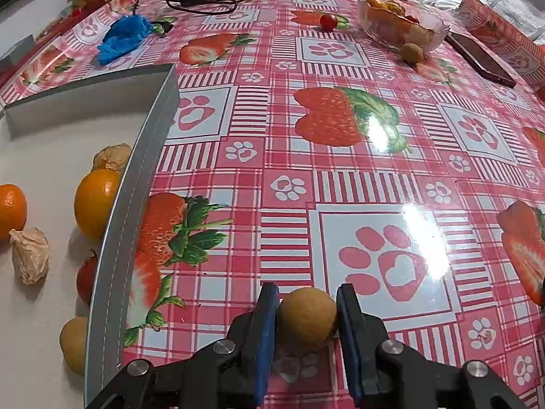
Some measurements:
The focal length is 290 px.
Does `assert z(the pale peeled fruit located at (306,314)) <= z(the small red fruit located at (327,19))` pass, with z the distance along the camera's optical axis?
Yes
If a robot cleared objects in order of distance from the camera, farthest first, would the pale peeled fruit located at (306,314) be cleared before the small red fruit located at (327,19)?
No
If the screen darkens row by row starting at the top, which of the pale peeled fruit located at (306,314) or the small red fruit located at (327,19) goes dark first?
The small red fruit
